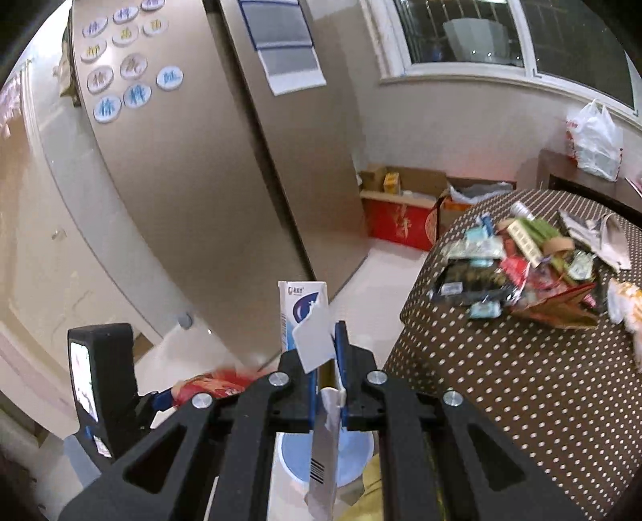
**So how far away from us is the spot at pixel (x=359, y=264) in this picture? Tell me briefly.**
Around 133.8 cm.

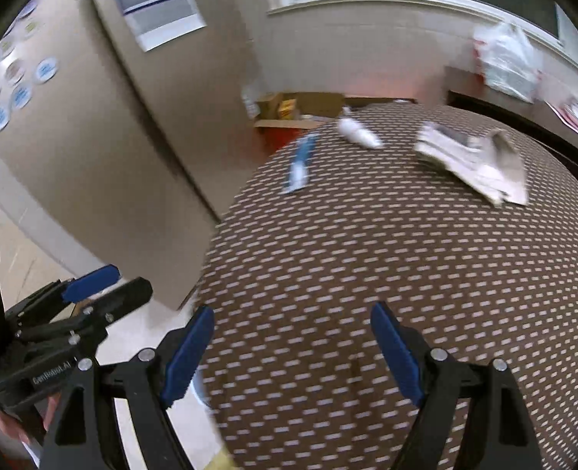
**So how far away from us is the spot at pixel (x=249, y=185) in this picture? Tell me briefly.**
Around 26.9 cm.

